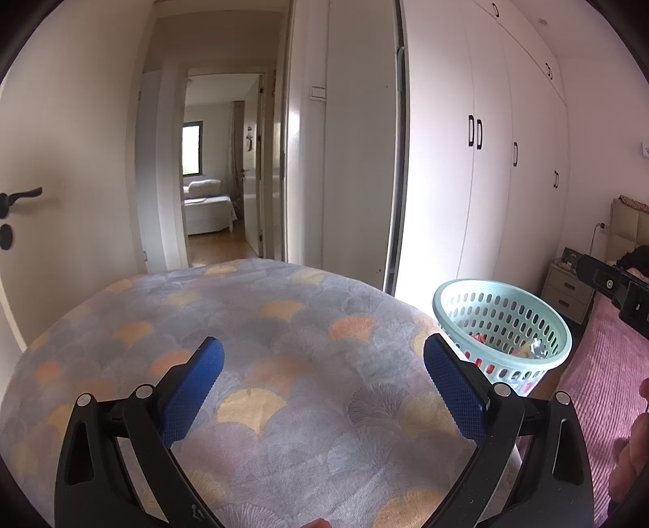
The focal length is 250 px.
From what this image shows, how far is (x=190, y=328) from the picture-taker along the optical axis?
0.26 m

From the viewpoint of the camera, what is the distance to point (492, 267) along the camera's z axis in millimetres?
1041

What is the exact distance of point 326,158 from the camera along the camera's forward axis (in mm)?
1101

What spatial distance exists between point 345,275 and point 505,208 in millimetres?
843

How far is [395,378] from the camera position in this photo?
0.667 ft

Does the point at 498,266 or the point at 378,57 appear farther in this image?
the point at 498,266

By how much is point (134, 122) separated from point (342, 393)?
143.1 centimetres

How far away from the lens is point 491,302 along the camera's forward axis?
0.43 metres

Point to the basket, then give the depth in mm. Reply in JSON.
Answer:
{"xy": [502, 320], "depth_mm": 421}

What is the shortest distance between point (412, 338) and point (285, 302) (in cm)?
16.4

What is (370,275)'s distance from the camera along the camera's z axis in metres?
0.89

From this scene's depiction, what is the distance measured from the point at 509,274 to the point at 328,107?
52.31 inches

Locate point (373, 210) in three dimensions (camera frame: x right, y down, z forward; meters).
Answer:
(0.164, -0.192, 0.811)

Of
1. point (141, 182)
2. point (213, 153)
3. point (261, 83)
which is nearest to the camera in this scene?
point (141, 182)

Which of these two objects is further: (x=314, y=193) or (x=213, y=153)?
(x=213, y=153)

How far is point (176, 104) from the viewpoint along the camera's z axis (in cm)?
160.3

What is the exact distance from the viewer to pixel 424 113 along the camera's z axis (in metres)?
0.59

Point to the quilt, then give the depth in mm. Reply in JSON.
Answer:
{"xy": [264, 324], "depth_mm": 273}

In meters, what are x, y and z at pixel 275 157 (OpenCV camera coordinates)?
(-0.252, -0.572, 1.182)
